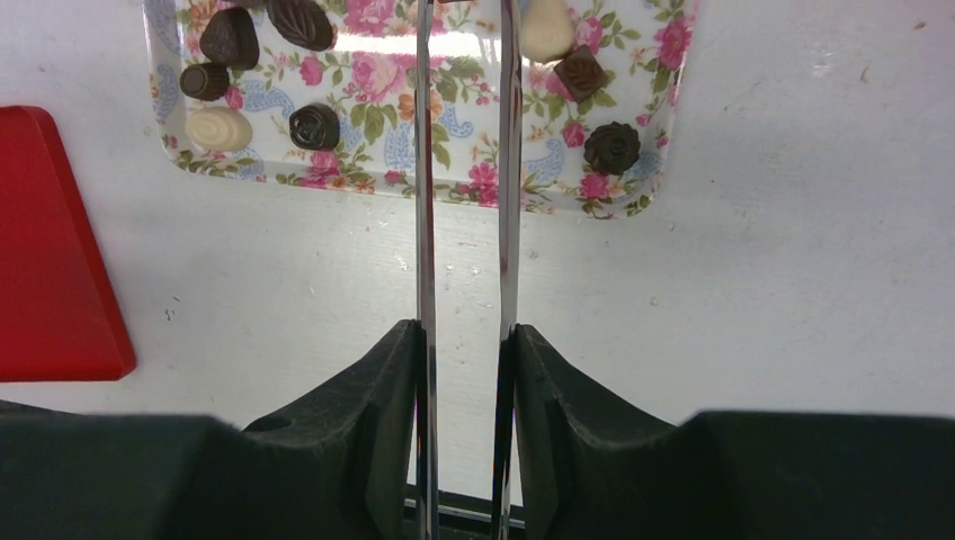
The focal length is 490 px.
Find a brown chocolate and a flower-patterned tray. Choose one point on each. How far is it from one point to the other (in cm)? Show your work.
Brown chocolate: pixel (226, 42), depth ≈ 26.7 cm
Flower-patterned tray: pixel (356, 78), depth ≈ 27.8 cm
Offset in the image plane ≈ 7.1 cm
Depth offset = 27.8 - 26.7 = 1.1 cm
Total distance = √(offset in the image plane² + depth offset²) = √(7.1² + 1.1²) = 7.2 cm
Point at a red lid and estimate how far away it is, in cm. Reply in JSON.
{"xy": [64, 338], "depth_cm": 37.6}
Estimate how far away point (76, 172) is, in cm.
33.0
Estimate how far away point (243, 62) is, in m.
0.276
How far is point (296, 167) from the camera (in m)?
0.300
